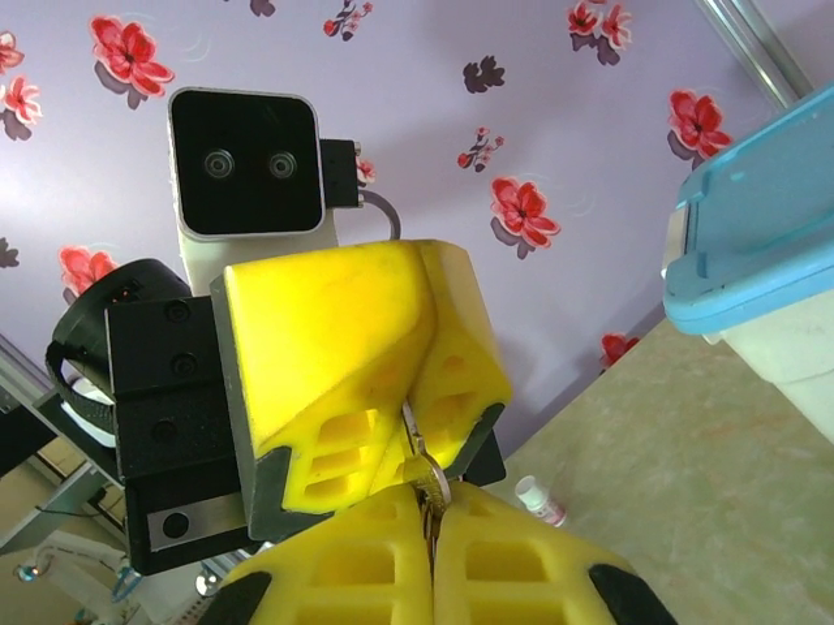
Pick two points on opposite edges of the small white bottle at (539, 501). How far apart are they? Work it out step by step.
Physical span ~ 5.8 cm
Edges: (519, 482), (562, 524)
Span in the image = sqrt((562 - 519)**2 + (524 - 482)**2) = 60 px
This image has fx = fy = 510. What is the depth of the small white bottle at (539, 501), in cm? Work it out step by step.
Depth = focal length * physical span / span in the image = 510 * 5.8 / 60 = 49.3 cm
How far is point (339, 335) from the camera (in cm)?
7.7
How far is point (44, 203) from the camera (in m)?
0.659
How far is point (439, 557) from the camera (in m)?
0.067
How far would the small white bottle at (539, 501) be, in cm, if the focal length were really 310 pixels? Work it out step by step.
Depth = focal length * physical span / span in the image = 310 * 5.8 / 60 = 30.0 cm
